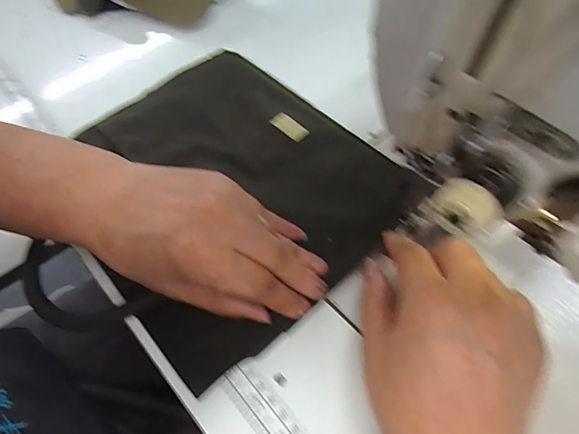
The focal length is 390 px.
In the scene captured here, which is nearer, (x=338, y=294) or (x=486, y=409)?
(x=486, y=409)

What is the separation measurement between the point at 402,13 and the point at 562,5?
60 mm

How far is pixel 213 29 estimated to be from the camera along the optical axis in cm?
42.7

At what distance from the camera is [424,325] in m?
0.19

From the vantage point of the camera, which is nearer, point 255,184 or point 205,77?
point 255,184

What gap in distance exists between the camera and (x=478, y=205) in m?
0.14

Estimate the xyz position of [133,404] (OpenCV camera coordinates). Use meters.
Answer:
(-0.128, 0.153, 0.309)

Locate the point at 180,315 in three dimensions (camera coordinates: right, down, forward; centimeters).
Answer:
(-6.9, 6.3, 24.2)

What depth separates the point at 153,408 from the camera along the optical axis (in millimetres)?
313

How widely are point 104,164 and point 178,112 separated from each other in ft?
0.43

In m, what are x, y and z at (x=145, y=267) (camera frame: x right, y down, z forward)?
(-0.078, 0.027, 0.203)

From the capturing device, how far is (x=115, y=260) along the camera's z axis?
206 millimetres

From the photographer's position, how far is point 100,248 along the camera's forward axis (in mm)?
205

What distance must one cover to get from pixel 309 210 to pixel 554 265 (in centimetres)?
16.9

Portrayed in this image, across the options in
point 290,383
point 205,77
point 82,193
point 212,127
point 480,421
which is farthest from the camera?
point 205,77

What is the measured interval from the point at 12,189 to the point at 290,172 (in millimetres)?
185

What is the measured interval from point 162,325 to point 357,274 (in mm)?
131

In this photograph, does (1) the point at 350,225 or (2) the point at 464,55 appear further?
(1) the point at 350,225

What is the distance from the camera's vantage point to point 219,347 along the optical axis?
236mm

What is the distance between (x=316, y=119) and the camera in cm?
34.2

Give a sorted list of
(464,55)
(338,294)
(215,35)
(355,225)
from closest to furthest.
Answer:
(464,55) → (338,294) → (355,225) → (215,35)

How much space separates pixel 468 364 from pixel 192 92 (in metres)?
0.30

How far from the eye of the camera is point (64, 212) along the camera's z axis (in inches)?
8.12
